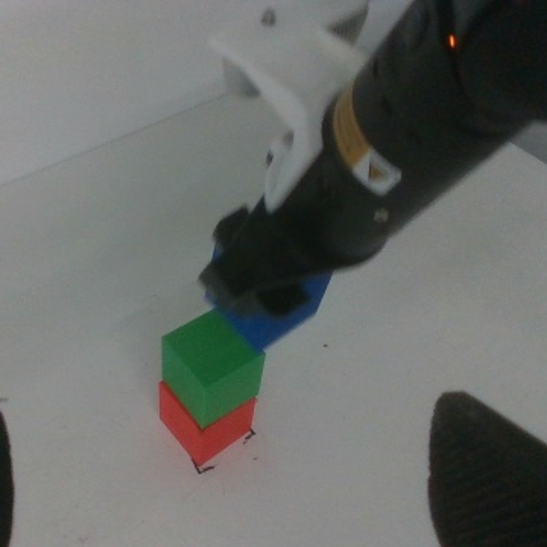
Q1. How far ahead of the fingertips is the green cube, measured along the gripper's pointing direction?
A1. 11.4 inches

